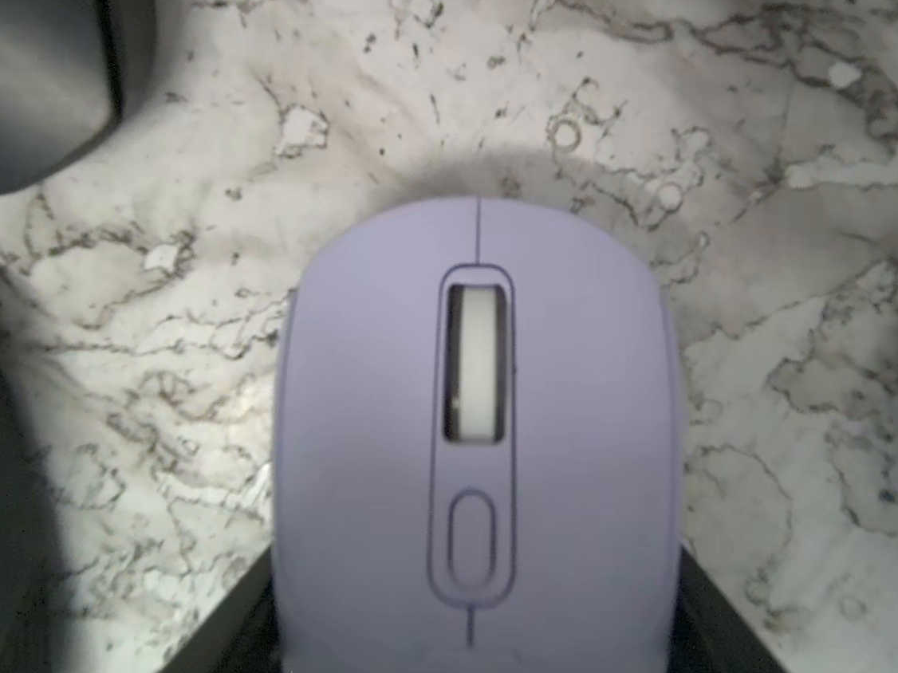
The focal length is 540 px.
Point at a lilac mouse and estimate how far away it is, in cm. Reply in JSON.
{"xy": [477, 440], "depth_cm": 6.9}
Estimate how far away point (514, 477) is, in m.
0.068
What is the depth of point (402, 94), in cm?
9.2
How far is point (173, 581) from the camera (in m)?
0.102
